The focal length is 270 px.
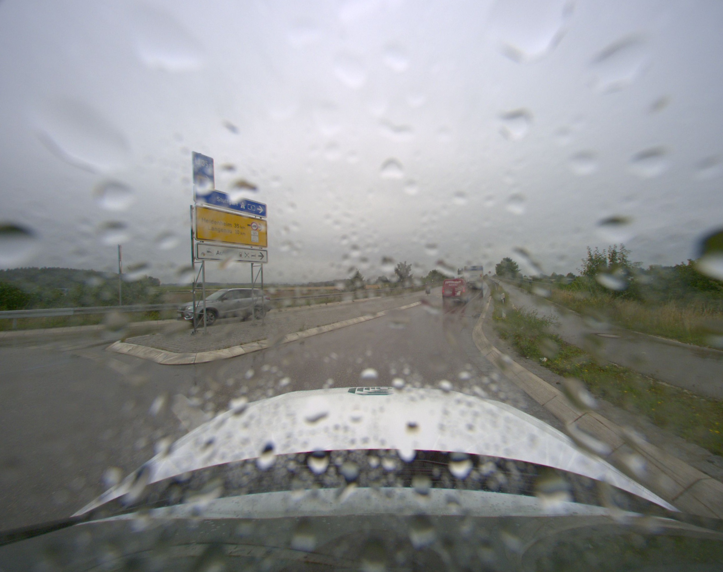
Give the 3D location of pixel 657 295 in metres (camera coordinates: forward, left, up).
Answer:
(13.45, -14.43, -0.54)

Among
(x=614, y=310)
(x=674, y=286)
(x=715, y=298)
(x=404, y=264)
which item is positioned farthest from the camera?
(x=404, y=264)

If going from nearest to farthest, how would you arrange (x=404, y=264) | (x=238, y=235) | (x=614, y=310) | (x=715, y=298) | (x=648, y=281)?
(x=238, y=235) < (x=614, y=310) < (x=715, y=298) < (x=648, y=281) < (x=404, y=264)

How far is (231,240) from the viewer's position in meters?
8.60

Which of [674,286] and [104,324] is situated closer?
[104,324]

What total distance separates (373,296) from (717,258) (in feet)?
79.8

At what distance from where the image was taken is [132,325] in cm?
1259

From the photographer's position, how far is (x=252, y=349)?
6.69 m

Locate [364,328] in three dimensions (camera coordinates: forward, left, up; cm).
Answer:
(1030, 6, -164)

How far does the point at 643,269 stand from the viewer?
1634 cm

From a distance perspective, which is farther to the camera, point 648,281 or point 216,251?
point 648,281

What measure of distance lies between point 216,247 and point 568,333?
10228mm

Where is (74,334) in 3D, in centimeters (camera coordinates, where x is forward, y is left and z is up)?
(1199, 1297, -219)

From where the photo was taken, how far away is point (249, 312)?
44.2ft

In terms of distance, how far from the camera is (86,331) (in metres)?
11.6

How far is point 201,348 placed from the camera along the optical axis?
246 inches

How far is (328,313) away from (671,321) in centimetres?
1211

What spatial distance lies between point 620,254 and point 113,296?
31248 millimetres

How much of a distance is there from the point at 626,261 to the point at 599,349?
16852 millimetres

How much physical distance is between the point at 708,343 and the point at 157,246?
13.3 metres

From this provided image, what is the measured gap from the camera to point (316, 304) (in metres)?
22.1

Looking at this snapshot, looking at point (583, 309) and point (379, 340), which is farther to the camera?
point (583, 309)

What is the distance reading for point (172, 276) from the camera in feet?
25.1
